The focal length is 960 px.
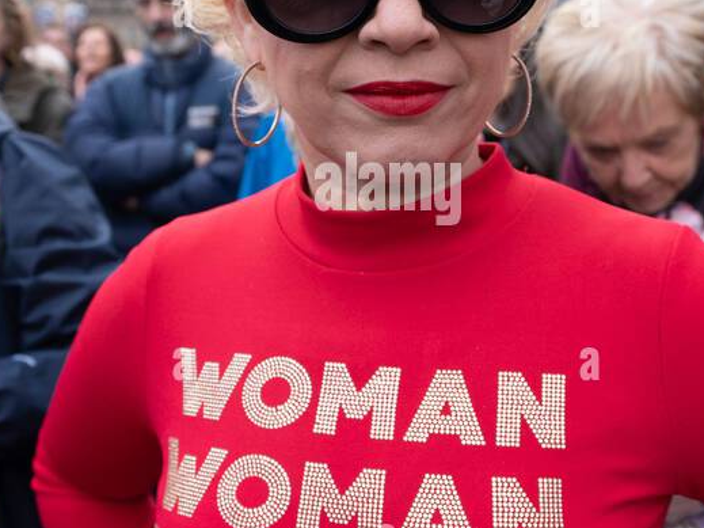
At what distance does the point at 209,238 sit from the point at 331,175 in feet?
0.87

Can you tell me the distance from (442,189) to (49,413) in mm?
808

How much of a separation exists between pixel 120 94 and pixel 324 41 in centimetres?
373

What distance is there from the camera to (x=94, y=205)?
7.15 ft

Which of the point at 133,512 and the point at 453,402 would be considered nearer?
the point at 453,402

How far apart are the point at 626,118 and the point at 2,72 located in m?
4.03

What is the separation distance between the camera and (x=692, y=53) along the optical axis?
6.57 ft

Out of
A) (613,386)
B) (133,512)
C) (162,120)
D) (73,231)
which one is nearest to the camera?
(613,386)

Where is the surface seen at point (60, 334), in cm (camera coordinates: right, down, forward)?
(-61, 15, 202)

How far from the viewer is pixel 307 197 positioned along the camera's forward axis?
129 cm

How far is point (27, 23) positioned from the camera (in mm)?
5160

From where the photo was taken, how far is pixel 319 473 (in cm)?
116

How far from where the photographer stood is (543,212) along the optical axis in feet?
4.03

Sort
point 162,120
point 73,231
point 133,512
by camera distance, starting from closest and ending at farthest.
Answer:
point 133,512
point 73,231
point 162,120

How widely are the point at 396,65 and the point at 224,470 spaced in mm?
550

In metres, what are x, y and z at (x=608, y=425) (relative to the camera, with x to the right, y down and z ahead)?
(0.30, 0.19, 1.10)

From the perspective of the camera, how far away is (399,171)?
1179 mm

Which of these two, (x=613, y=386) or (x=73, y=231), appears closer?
(x=613, y=386)

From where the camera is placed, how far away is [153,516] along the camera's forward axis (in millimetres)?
1594

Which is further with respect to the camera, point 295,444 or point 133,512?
point 133,512

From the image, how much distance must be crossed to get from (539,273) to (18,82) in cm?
445

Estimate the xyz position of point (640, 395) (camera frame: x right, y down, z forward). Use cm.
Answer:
(34, 15, 111)

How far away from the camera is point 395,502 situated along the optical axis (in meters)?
1.12
